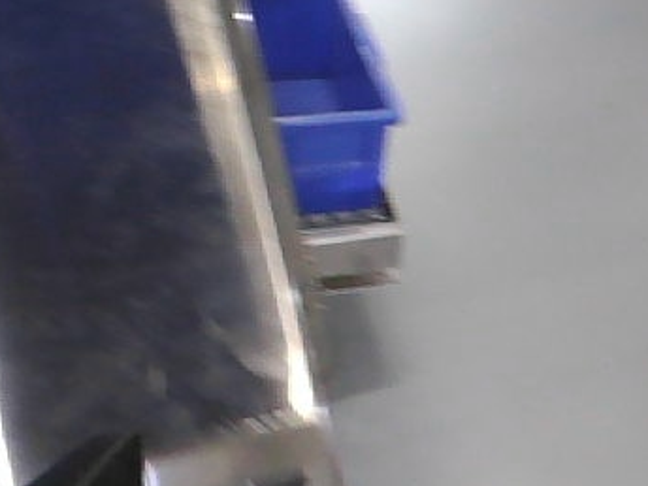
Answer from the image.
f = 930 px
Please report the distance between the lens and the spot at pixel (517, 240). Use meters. approx. 1.46 metres
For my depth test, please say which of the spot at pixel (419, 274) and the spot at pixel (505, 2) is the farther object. the spot at pixel (505, 2)
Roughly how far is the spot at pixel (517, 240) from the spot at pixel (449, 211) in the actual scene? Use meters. approx. 0.12 metres
